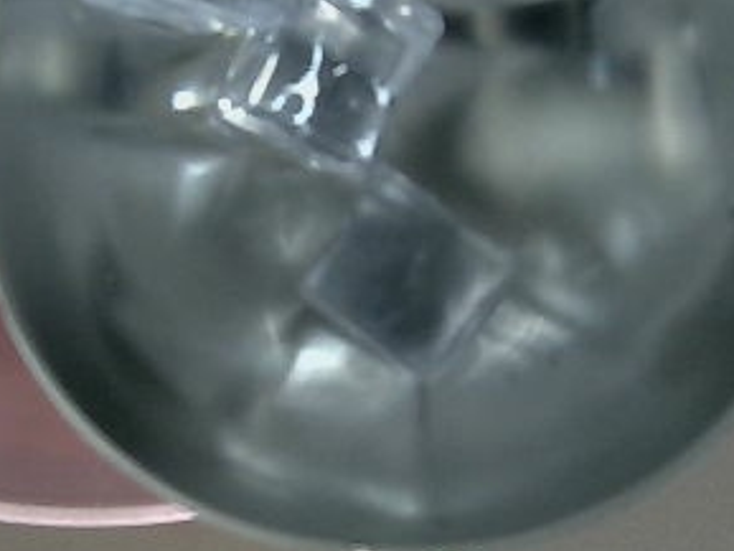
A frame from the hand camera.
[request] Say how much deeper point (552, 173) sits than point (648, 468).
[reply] 0.9 in
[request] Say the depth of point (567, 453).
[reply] 4.9 in
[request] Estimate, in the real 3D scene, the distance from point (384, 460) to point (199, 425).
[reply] 0.8 in
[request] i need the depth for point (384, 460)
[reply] 4.9 in
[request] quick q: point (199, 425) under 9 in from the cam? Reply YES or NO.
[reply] YES
